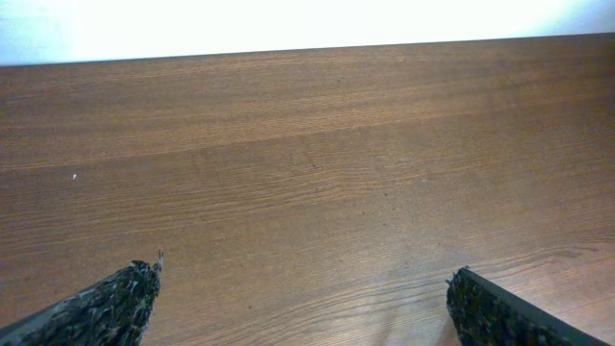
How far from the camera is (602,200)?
0.56 metres

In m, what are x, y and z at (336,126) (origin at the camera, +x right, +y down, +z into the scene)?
(0.045, -0.074, 0.489)

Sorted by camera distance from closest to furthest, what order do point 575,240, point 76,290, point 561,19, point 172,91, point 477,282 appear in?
point 477,282 < point 76,290 < point 172,91 < point 575,240 < point 561,19

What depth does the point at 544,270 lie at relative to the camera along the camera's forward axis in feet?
1.64

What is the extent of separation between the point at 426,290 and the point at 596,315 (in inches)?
11.81

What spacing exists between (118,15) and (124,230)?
0.870 ft

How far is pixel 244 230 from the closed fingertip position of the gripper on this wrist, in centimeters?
33.9

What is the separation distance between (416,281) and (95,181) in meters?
0.46

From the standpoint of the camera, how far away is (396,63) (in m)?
0.55

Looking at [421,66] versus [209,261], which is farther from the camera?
[421,66]

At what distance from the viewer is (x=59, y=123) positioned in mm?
408

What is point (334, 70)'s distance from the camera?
1.691 ft

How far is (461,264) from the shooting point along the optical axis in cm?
47.1

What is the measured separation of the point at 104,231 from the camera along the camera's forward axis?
0.39m

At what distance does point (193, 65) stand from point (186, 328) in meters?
0.36

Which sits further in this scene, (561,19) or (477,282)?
(561,19)

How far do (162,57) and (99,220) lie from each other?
248mm

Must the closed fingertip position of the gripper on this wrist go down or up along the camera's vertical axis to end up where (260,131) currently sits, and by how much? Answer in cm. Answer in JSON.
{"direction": "up", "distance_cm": 9.6}

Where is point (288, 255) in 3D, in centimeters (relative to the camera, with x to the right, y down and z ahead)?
(-2.6, 11.1, 42.4)

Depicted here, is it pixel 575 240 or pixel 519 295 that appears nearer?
pixel 519 295

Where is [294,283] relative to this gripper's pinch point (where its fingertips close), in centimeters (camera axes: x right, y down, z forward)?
(-1.7, 11.2, 32.0)

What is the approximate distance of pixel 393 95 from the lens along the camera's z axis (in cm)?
52.6

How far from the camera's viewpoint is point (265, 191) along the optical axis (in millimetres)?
440

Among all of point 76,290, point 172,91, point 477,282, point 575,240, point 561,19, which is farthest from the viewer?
point 561,19

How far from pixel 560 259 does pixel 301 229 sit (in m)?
0.44

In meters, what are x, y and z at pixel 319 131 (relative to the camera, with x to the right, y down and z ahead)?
(0.017, -0.065, 0.481)

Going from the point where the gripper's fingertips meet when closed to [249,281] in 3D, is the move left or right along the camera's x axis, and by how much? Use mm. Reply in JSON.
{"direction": "left", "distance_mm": 75}
